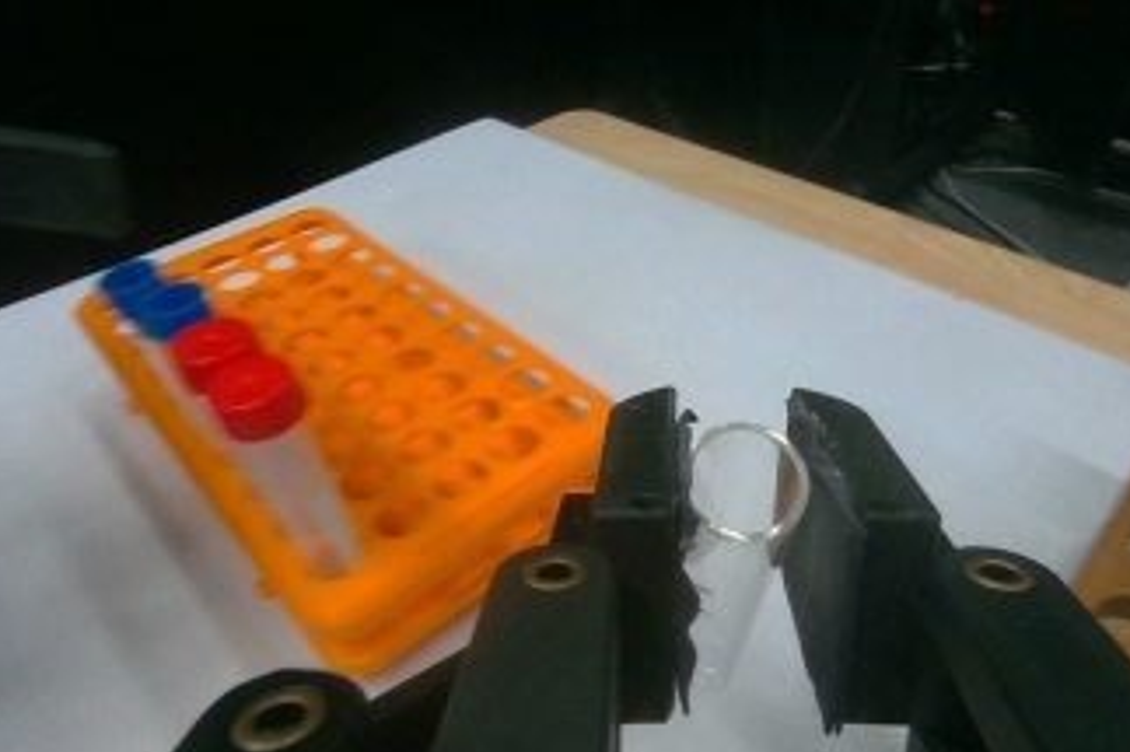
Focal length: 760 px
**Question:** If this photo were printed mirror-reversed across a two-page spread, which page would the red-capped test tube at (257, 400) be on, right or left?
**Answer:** right

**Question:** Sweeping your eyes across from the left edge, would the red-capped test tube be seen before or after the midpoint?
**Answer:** before

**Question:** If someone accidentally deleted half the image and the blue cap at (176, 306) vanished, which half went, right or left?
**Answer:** left

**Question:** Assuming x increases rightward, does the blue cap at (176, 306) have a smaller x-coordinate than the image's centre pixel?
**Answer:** yes

